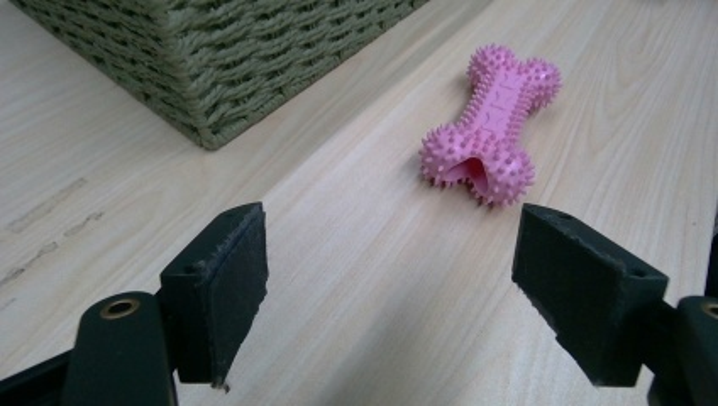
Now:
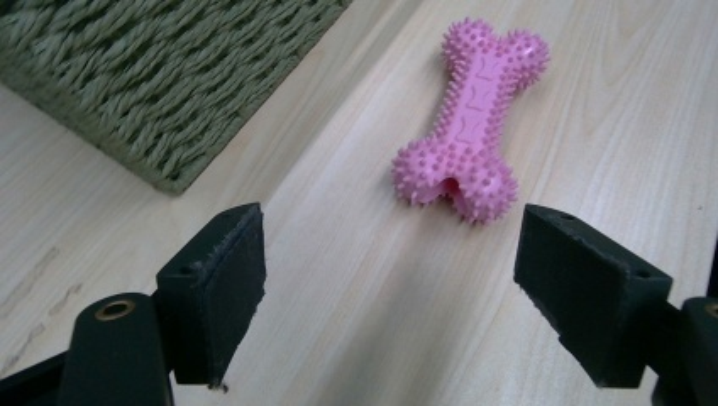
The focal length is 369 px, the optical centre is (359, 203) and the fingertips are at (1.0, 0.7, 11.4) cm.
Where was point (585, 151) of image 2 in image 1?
[590, 166]
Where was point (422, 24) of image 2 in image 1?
[451, 52]
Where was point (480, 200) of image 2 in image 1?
[502, 176]
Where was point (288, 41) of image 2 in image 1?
[335, 41]
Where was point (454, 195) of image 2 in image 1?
[475, 179]
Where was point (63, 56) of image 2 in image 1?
out of view
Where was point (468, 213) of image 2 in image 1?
[487, 192]
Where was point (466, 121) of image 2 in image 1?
[490, 116]
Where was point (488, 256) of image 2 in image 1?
[502, 239]
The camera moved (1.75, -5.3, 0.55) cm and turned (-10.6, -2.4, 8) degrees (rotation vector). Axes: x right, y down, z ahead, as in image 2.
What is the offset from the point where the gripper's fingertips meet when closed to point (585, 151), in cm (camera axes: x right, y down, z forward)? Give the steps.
In image 1: (590, 166)
Lens distortion: small
With the camera's turn undone = (590, 166) rotated by (10.6, 2.4, -8) degrees = (610, 57)
Shift in y = 57 - 151 = -94 px
Pixels from centre = 57 - 203 = -146 px
Depth = (focal length * move down - pixels from centre * move ahead) / shift = (369 * (-5.3) - (-146) * 0.55) / (-94) = (-1955.7 - (-80.3)) / (-94) = -1875.4 / (-94) = 20.0 cm
Right of the camera ≈ 12.4 cm
Down from the camera ≈ -2.8 cm
Offset = (right, down, depth) - fingertips = (12.4, -2.8, 20.0) - (1.0, 0.7, 11.4) = (11.4, -3.5, 8.6) cm
Would closing now pinch that exact spot? no
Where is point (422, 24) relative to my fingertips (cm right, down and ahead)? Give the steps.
In image 1: (451, 52)
Lens distortion: small
With the camera's turn undone = (451, 52) rotated by (10.6, 2.4, -8) degrees = (449, -52)
Shift in y = -52 - 24 = -76 px
Pixels from centre = -52 - 203 = -255 px
Depth = (focal length * move down - pixels from centre * move ahead) / shift = (369 * (-5.3) - (-255) * 0.55) / (-76) = (-1955.7 - (-140.25)) / (-76) = -1815.45 / (-76) = 23.9 cm
Right of the camera = (x - centre x) * depth / focal length = (422 - 359) * 23.9 / 369 = 4.1 cm
Down from the camera = (y - centre y) * depth / focal length = (24 - 203) * 23.9 / 369 = -11.6 cm
Offset = (right, down, depth) - fingertips = (4.1, -11.6, 23.9) - (1.0, 0.7, 11.4) = (3.1, -12.3, 12.5) cm
Would closing now pinch that exact spot? no
